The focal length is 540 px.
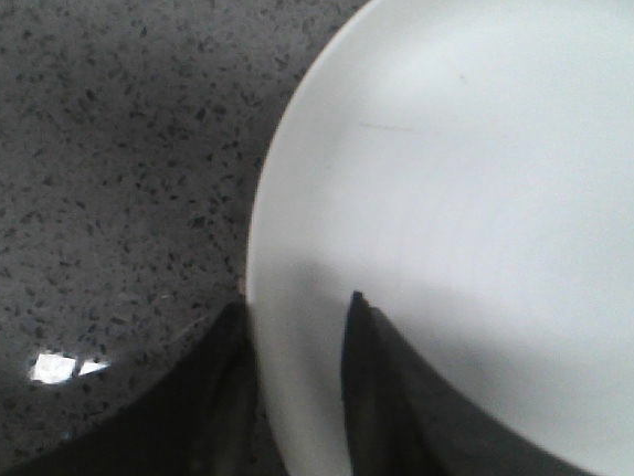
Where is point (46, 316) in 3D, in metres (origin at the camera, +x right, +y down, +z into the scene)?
(-0.065, 0.019, 0.132)

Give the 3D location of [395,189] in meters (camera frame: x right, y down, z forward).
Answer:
(0.021, -0.013, 0.147)

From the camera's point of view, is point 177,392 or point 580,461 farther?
point 580,461

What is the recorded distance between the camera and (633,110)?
0.521 feet

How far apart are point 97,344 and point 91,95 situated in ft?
0.206

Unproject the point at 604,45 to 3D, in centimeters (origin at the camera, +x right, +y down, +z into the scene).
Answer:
(8.3, -5.5, 15.7)

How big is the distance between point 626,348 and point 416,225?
6.8cm

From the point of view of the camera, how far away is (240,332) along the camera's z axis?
0.110m

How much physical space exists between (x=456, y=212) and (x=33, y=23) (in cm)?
12.1

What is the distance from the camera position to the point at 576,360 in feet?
0.495

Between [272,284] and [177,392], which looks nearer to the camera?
[177,392]

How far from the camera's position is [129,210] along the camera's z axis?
5.39 inches

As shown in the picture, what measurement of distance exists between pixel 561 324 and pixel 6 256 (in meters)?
0.145

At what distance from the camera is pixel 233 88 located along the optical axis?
14.4 centimetres

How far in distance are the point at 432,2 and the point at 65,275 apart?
11.7 centimetres

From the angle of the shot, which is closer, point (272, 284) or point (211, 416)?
point (211, 416)

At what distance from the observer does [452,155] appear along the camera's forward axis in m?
0.150

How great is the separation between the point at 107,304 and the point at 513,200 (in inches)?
4.36

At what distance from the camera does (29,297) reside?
13.1cm

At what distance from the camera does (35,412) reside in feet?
0.425

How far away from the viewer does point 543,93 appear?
155 millimetres
